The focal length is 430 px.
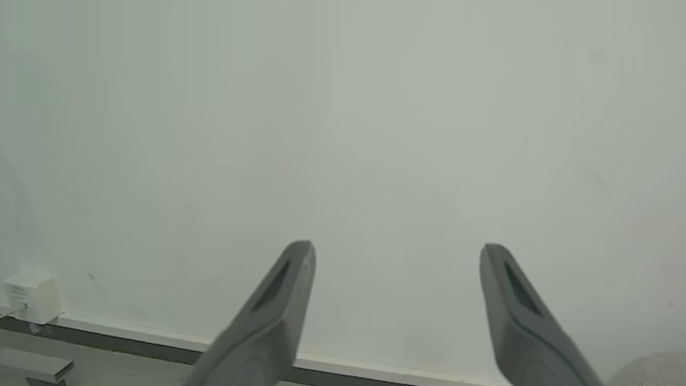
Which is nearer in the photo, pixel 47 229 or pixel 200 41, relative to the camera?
pixel 200 41

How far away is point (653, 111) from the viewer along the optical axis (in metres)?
0.48

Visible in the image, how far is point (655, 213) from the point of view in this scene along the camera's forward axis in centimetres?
51.2

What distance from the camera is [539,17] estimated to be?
0.50m

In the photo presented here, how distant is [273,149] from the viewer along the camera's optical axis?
676 mm

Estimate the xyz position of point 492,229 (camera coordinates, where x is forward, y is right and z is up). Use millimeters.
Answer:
(595, 215, -52)

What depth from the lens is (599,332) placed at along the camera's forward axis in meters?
0.58

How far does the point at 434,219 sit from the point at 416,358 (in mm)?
261

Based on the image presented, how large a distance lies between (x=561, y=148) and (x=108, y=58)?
2.264ft

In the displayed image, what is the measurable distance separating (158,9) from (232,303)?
48.7 centimetres

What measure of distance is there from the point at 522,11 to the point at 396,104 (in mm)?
193

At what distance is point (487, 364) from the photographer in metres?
0.66

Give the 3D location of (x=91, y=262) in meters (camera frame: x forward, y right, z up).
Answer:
(0.876, -0.484, -0.136)

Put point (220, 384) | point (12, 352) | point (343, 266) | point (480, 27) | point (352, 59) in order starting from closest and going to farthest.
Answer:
1. point (220, 384)
2. point (480, 27)
3. point (352, 59)
4. point (343, 266)
5. point (12, 352)

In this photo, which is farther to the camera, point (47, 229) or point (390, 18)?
point (47, 229)

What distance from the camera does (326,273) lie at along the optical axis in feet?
2.33

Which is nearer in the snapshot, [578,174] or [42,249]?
[578,174]

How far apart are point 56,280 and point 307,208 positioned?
595 mm

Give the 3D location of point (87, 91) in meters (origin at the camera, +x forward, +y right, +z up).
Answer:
(0.756, -0.410, 0.161)

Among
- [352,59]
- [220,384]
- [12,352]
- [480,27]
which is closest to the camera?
[220,384]

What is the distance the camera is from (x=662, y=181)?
1.638ft

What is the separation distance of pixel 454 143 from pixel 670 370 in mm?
366

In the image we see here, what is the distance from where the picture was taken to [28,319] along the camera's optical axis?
0.92m
